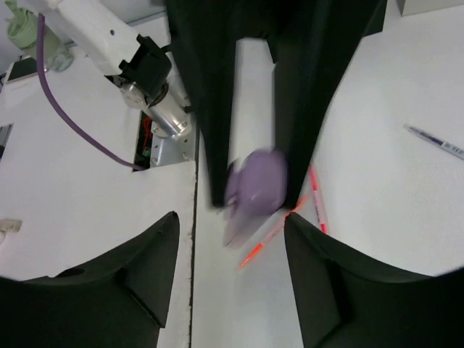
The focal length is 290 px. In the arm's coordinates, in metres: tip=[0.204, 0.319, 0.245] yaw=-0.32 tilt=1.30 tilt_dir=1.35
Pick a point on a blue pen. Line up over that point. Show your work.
Blue pen: pixel (446, 146)
Where the gripper would land: (296, 272)
Offset right in the picture ≈ 0.211 m
Offset up in the picture ≈ 0.148 m
Picture right, in the arm's axes = (cos(yaw), sin(yaw)) = (cos(-0.32), sin(-0.32)) = (0.949, -0.315)
Picture up, in the arm's axes = (-sin(yaw), cos(yaw)) = (0.315, 0.949)
Move = offset right × picture right + offset up × picture up = 0.211 × (0.949, -0.315) + 0.148 × (0.315, 0.949) = (0.247, 0.074) m
Goal = tip + move = (0.204, 0.319) + (0.247, 0.074) = (0.451, 0.393) m
Distance to move = √(0.247² + 0.074²) = 0.258 m
Lined up before moving (within 0.02 m)? 0.258 ≥ 0.02, so no
